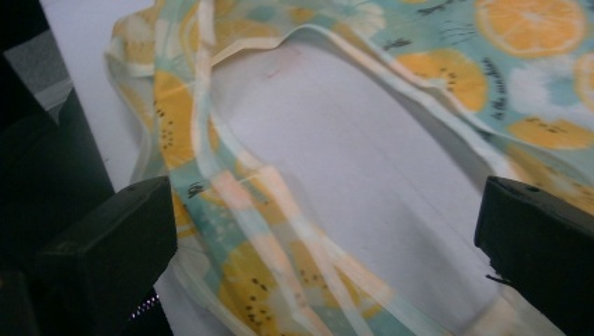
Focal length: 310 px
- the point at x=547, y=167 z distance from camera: 12 centimetres
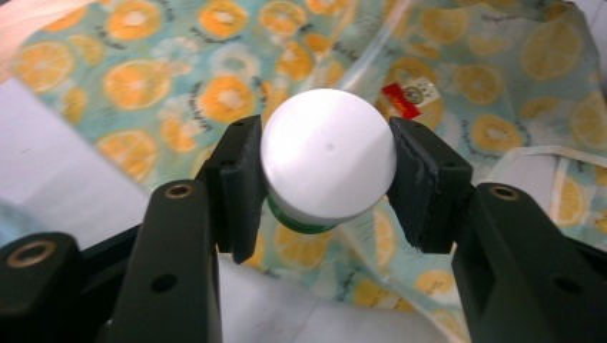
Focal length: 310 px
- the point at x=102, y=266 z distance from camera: 6 centimetres
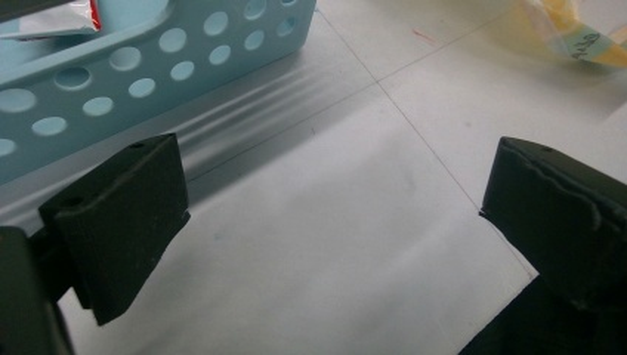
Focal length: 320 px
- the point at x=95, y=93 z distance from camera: 10 centimetres
